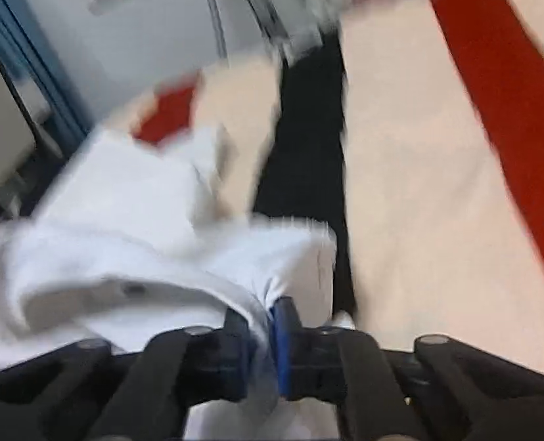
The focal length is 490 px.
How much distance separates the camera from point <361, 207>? 12.7 in.
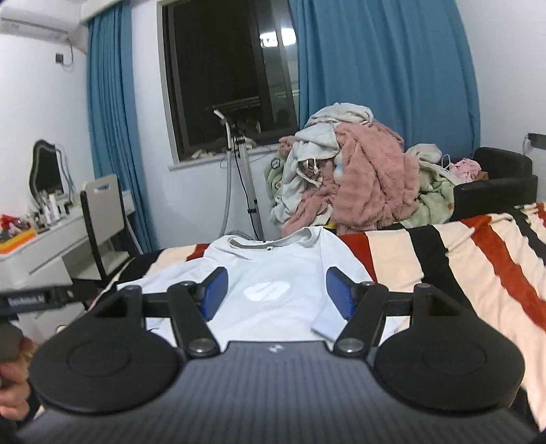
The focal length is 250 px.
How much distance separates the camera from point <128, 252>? 58.4 in.
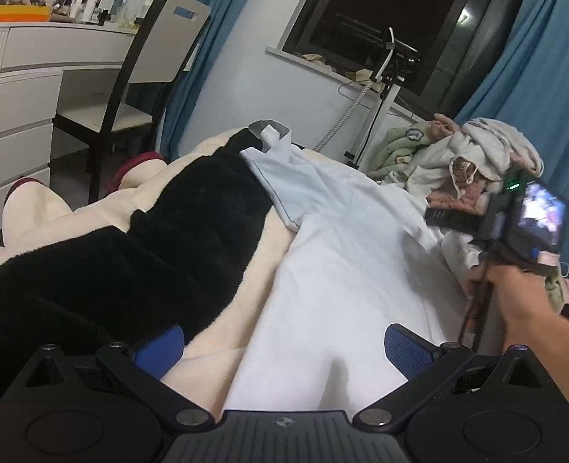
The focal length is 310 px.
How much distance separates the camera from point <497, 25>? 45.8 in.
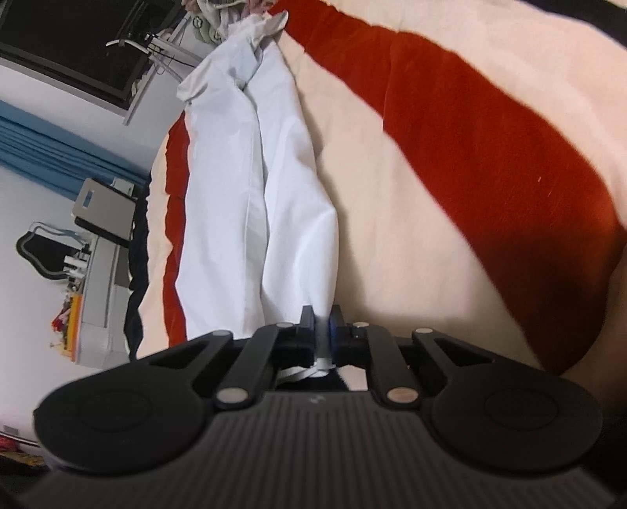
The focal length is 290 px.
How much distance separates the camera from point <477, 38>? 6.3 in.
